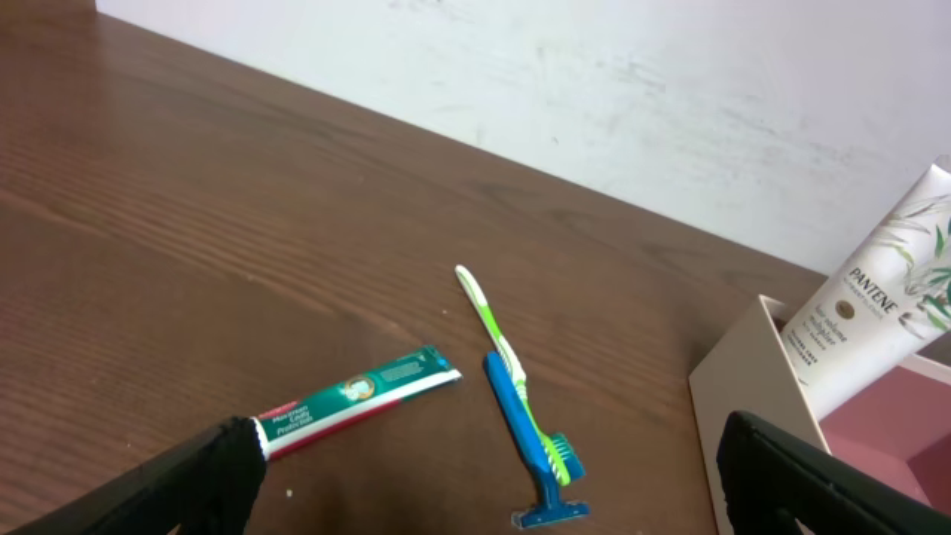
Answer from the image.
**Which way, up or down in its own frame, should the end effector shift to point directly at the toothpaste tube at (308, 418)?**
down

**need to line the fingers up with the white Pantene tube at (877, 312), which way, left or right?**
right

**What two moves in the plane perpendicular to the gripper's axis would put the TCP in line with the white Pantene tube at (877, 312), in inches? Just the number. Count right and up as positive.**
(8.2, -2.3)

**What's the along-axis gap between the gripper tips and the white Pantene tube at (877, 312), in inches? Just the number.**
5.6

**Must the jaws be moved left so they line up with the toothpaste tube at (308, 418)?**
yes

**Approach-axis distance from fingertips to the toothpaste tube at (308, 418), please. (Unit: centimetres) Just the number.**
10.9

